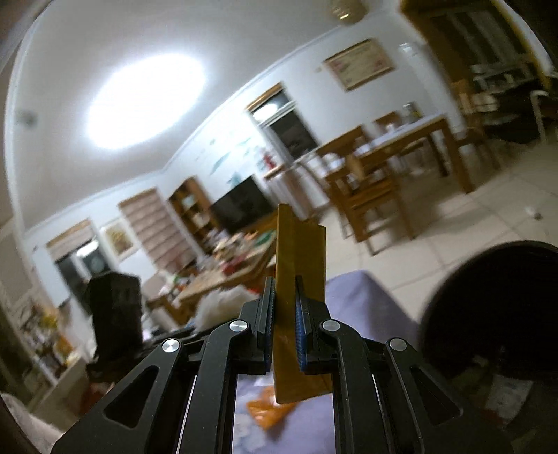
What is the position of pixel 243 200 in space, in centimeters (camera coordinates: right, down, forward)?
(-66.1, -59.1, 379.3)

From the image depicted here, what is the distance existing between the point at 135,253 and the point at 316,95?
166.03 inches

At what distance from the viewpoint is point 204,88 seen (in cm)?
279.4

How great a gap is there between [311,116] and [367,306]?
11.815ft

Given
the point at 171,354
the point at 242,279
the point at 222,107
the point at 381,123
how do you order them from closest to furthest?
the point at 171,354, the point at 242,279, the point at 381,123, the point at 222,107

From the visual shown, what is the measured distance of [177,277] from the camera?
335.9cm

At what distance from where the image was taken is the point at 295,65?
2.870 m

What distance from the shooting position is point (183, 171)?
4283 millimetres

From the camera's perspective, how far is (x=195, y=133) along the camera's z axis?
3871 millimetres

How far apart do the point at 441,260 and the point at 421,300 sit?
1.257 feet

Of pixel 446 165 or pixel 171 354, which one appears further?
pixel 446 165

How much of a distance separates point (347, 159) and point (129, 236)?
381.9 centimetres

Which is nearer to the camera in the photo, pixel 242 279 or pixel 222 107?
pixel 242 279

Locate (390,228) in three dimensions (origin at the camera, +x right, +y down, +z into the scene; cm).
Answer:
(113.3, -6.0, 200.7)

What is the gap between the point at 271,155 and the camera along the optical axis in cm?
344.4

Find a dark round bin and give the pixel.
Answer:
(499, 307)

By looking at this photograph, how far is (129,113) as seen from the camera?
86.66 inches

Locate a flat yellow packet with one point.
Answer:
[311, 253]

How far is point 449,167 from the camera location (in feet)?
6.906
